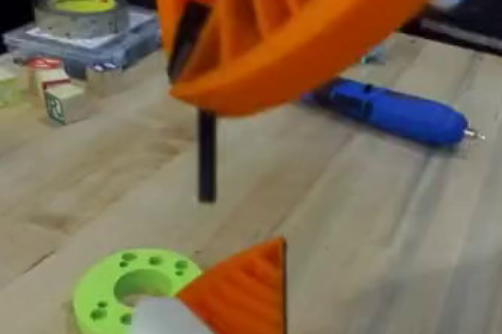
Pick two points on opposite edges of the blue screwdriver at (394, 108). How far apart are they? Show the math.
True size ≈ 4.5 cm
Opposite edges: (388, 131), (399, 92)
Size in pixels = sqrt((399 - 388)^2 + (131 - 92)^2) = 41 px
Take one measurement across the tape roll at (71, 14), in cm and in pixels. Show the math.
True size ≈ 10.8 cm
Opposite edges: (35, 14), (127, 14)
Size in pixels = 127 - 35 = 92 px
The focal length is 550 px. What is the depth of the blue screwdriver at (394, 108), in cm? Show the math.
Depth = focal length * true size / size in pixels = 550 * 4.5 / 41 = 60.4 cm
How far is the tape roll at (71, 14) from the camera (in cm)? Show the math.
Depth = focal length * true size / size in pixels = 550 * 10.8 / 92 = 64.6 cm
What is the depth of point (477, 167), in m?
0.590
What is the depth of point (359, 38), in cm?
10.5
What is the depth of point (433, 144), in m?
0.608
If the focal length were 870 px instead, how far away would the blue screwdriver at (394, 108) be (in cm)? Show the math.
Depth = focal length * true size / size in pixels = 870 * 4.5 / 41 = 95.5 cm
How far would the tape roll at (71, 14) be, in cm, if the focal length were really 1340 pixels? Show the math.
Depth = focal length * true size / size in pixels = 1340 * 10.8 / 92 = 157.3 cm
